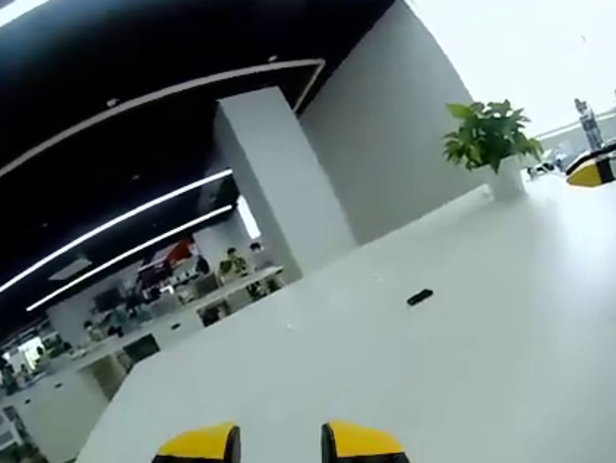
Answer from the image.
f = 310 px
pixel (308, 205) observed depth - 3.21 meters
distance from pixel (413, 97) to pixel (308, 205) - 1.58 meters
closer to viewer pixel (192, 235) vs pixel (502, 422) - pixel (502, 422)
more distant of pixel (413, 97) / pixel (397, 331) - pixel (413, 97)
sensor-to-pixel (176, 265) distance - 4.42 meters
